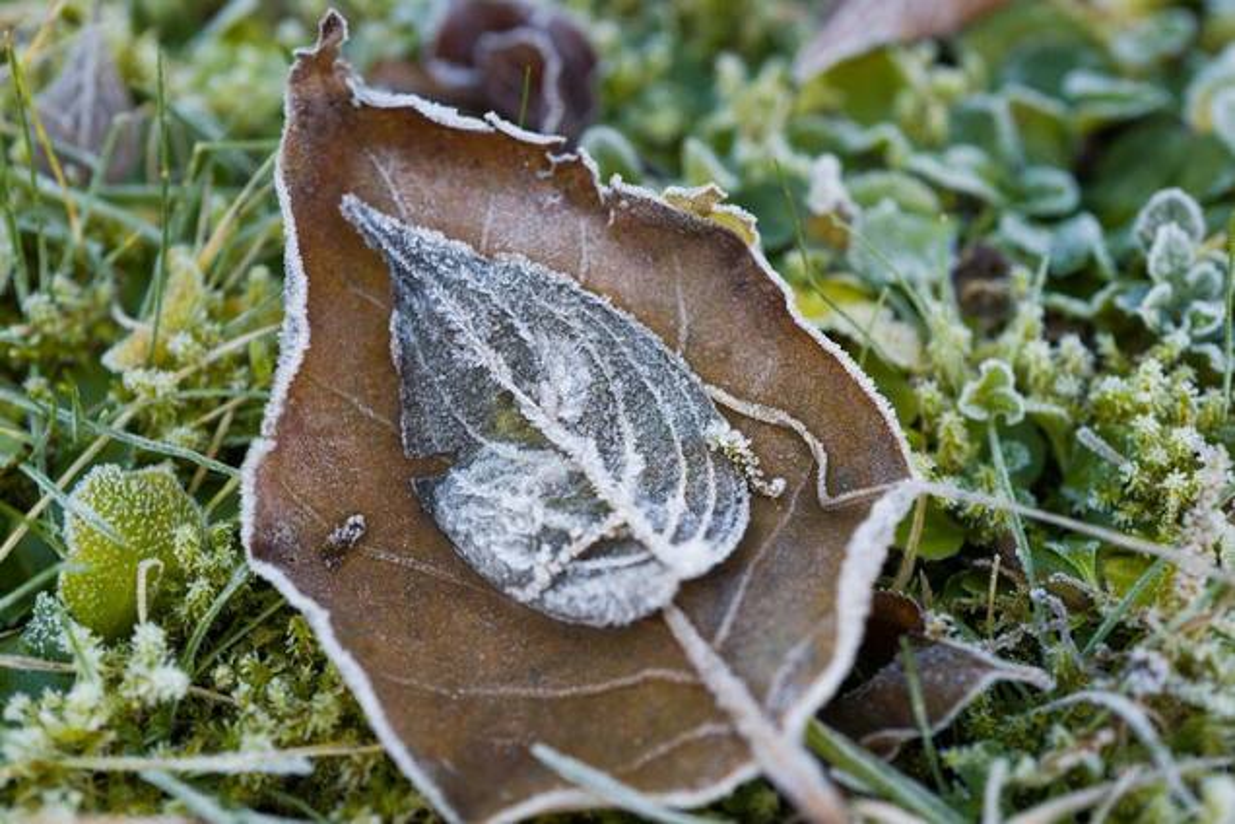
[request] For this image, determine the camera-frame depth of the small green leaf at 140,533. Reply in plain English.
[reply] The camera is 20.0 centimetres from the small green leaf at 140,533.
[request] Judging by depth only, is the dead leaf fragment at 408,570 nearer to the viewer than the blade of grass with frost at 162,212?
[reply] Yep.
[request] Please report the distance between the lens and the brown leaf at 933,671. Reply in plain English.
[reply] Depth: 18.2 centimetres.
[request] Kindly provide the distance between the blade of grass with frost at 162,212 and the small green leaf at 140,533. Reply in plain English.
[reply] Just about 4.6 centimetres.
